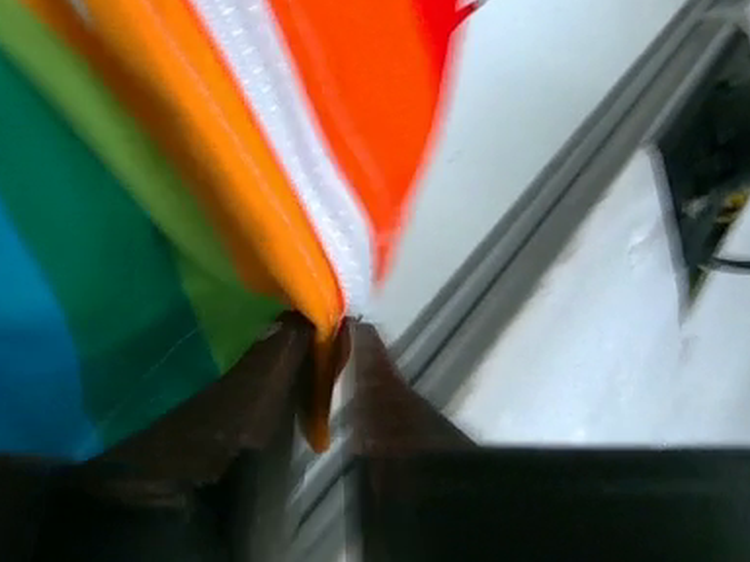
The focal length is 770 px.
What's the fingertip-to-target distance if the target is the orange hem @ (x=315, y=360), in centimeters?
0.5 centimeters
